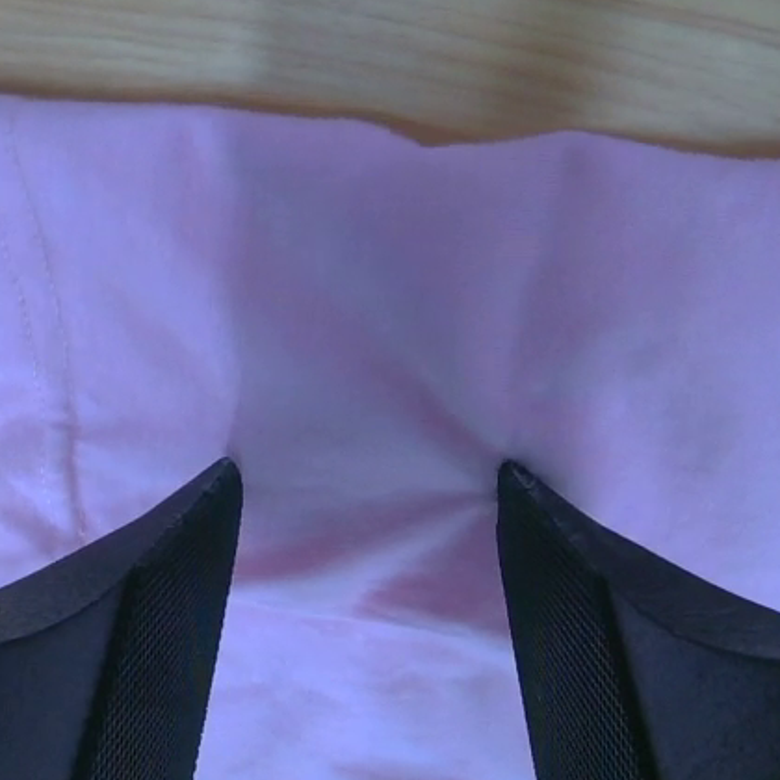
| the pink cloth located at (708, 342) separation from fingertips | 71 mm |
